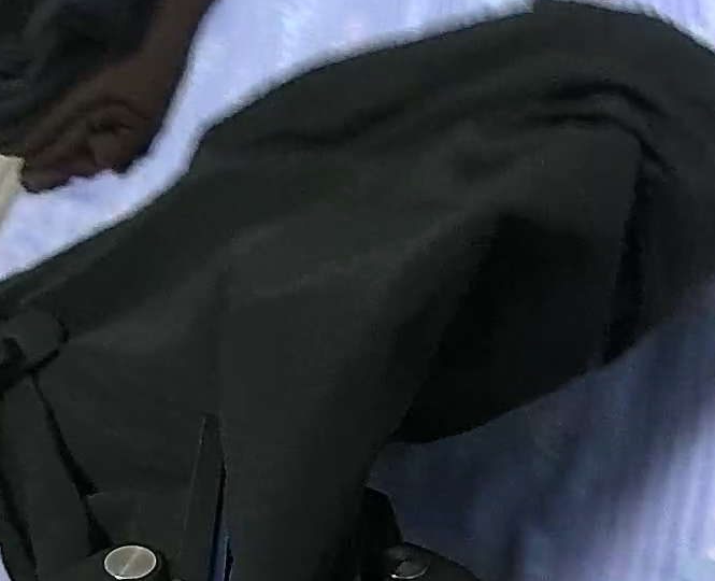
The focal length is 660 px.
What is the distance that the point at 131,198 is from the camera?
41.7cm

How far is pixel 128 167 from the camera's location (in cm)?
44.5

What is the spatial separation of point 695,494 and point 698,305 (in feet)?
0.146

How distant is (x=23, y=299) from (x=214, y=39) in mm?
271

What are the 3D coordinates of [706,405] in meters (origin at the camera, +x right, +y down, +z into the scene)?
(0.079, 0.026, 0.133)

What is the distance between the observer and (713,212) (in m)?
0.121

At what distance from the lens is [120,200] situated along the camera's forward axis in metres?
0.427

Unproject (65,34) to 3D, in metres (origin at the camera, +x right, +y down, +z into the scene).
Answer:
(-0.226, -0.202, 0.456)

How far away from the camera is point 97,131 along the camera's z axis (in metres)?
0.479

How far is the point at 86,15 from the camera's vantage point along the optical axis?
44.2cm

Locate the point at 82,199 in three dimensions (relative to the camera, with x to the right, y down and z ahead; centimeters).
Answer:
(-21.4, -7.0, 48.2)

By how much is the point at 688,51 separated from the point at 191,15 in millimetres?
442

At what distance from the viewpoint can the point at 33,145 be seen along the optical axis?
539 millimetres

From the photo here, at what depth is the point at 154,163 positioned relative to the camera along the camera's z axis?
41.6 cm

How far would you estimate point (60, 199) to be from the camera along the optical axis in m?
0.515
